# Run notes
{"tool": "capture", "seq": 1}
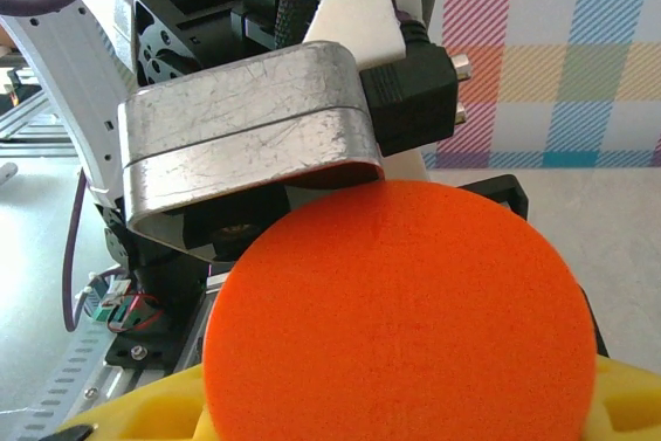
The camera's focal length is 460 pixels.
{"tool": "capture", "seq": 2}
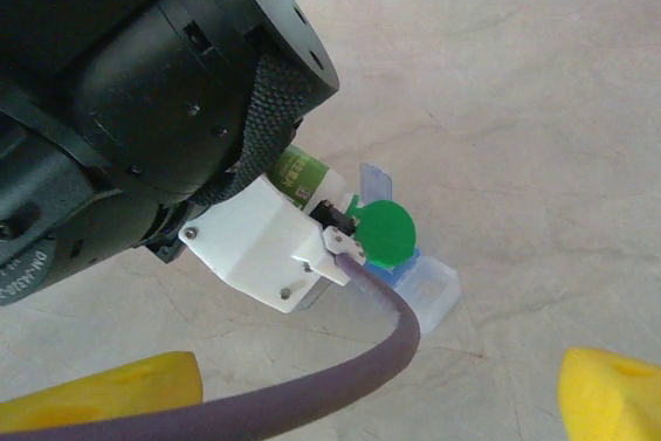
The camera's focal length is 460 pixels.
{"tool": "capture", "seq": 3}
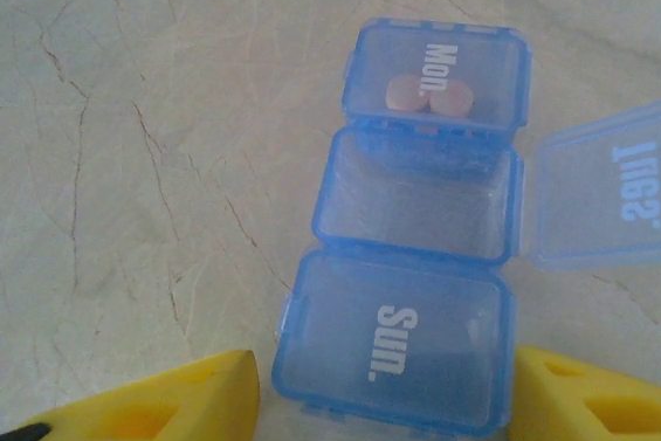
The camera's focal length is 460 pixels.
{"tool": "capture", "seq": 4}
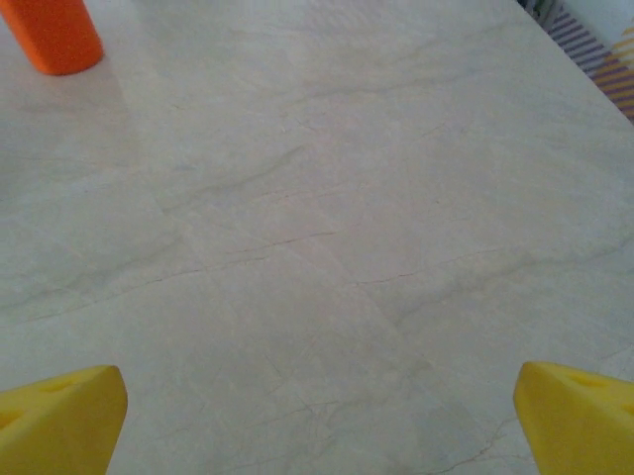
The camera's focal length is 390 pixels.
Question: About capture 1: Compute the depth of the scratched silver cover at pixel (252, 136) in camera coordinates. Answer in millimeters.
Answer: About 68 mm

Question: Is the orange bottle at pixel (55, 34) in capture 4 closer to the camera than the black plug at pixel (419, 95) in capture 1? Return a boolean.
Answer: False

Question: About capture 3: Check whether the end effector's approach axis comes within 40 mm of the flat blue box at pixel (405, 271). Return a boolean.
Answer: True

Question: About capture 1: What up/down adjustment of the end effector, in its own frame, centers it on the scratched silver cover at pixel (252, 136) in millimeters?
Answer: 51 mm up

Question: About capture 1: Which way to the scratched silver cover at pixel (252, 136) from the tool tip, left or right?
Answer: Left

